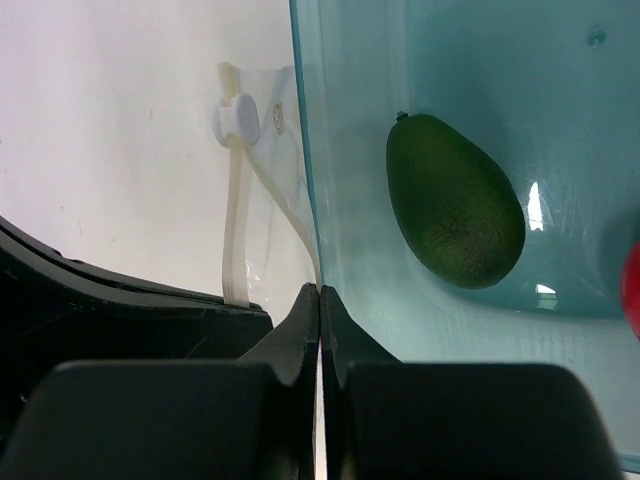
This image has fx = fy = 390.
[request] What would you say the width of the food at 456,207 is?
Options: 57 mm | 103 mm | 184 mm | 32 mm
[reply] 57 mm
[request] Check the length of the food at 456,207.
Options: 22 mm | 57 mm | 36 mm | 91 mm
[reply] 91 mm
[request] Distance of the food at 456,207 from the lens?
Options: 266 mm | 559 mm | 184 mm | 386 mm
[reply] 184 mm
